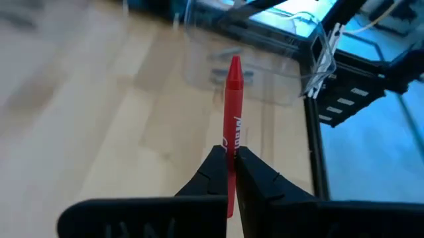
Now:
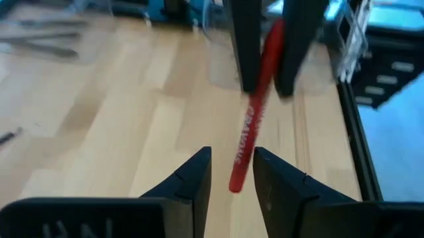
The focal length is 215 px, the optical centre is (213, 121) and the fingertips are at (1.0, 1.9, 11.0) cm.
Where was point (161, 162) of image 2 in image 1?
[122, 158]
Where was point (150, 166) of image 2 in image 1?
[109, 162]
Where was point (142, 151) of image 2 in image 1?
[101, 144]
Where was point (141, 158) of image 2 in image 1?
[100, 152]
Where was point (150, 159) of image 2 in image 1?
[110, 154]
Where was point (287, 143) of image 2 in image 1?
[254, 147]
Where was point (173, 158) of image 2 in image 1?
[136, 155]
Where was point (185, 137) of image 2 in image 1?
[151, 134]
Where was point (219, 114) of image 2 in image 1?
[190, 113]
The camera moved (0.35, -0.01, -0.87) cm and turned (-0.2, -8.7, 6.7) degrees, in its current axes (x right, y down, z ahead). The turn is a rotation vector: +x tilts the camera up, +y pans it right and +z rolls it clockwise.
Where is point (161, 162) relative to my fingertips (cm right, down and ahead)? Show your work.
Same point in image 1: (122, 158)
Lens distortion: small
Corrected for the turn = (122, 158) rotated by (0.2, 8.7, -6.7) degrees = (163, 163)
Disparity in x = 163 - 161 = 2 px, too small to triangulate
Estimated depth ~ 31.9 cm
Right of the camera = (x - centre x) * depth / focal length = (161 - 213) * 31.9 / 215 = -7.7 cm
Down from the camera = (y - centre y) * depth / focal length = (162 - 121) * 31.9 / 215 = 6.1 cm
From the fingertips = (right, down, depth) - fingertips = (-7.7, 6.1, 31.9) - (1.0, 1.9, 11.0) = (-8.7, 4.2, 20.9) cm
Is that point where the fingertips would close? no
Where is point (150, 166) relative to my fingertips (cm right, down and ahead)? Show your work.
Same point in image 1: (109, 162)
Lens distortion: small
Corrected for the turn = (109, 162) rotated by (0.2, 8.7, -6.7) degrees = (152, 168)
Disparity in x = 152 - 150 = 2 px, too small to triangulate
Estimated depth ~ 31.5 cm
Right of the camera ~ -9.4 cm
Down from the camera ~ 6.7 cm
From the fingertips = (right, down, depth) - fingertips = (-9.4, 6.7, 31.5) - (1.0, 1.9, 11.0) = (-10.4, 4.8, 20.5) cm
Is that point where the fingertips would close? no
